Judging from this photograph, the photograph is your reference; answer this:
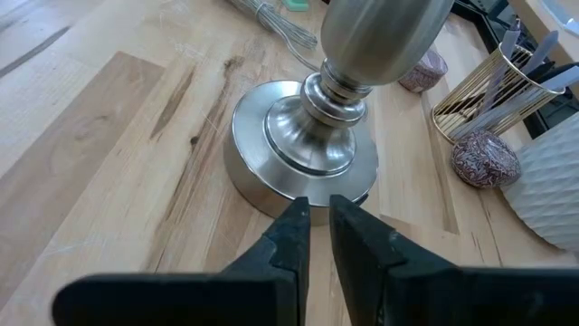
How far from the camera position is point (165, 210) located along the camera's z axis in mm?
183

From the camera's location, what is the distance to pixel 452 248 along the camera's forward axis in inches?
9.69

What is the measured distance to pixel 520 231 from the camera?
28.8 cm

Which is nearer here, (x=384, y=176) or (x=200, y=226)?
(x=200, y=226)

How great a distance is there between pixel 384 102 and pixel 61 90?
300 mm

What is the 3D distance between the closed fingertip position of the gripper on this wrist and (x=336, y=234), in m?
0.019

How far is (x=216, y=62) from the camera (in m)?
0.277

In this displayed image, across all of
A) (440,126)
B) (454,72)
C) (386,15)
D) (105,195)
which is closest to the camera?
(386,15)

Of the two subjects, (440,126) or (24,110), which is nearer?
(24,110)

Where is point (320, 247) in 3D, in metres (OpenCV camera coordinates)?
(0.023, 0.061, 0.205)

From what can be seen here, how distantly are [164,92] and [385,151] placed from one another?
0.681ft

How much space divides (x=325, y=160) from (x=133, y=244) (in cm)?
12.2

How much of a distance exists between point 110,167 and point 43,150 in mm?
38

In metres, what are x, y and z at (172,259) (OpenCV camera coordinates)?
(-0.067, 0.057, 0.169)

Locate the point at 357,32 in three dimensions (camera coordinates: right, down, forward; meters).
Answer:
(0.029, -0.054, 0.124)

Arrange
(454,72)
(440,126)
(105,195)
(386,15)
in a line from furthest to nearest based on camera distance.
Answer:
1. (454,72)
2. (440,126)
3. (105,195)
4. (386,15)

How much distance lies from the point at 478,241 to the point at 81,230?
304 millimetres

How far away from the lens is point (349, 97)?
15.5 centimetres

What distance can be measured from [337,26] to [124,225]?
0.519ft

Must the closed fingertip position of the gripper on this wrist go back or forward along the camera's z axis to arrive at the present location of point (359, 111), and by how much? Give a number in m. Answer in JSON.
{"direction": "forward", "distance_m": 0.056}

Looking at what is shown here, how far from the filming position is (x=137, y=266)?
0.161 metres

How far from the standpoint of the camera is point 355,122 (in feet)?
0.552

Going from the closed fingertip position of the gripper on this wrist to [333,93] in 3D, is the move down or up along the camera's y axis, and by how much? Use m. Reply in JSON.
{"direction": "up", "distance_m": 0.054}

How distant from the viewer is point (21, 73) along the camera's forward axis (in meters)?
0.199

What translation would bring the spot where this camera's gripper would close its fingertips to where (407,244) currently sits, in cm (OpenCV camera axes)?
(1.7, 0.1, -4.1)

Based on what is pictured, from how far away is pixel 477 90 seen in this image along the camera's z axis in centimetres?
32.2
